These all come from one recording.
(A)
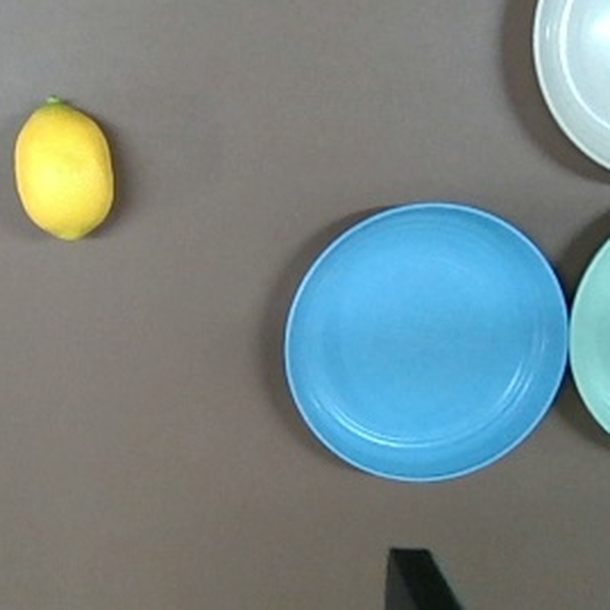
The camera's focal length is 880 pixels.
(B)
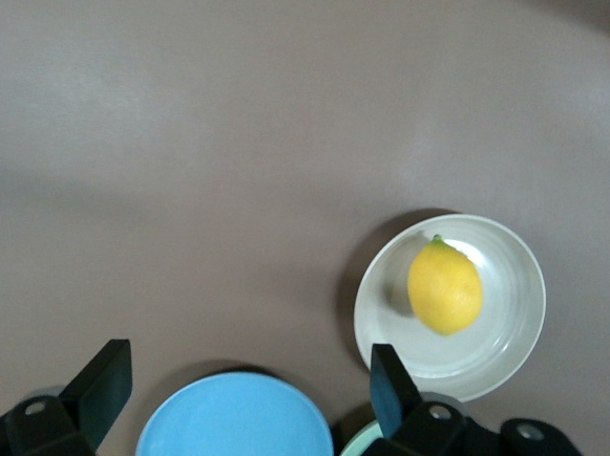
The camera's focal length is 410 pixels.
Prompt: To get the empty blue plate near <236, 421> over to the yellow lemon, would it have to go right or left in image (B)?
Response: right

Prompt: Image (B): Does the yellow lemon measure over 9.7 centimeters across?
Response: No

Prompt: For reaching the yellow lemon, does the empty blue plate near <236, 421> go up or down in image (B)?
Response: up

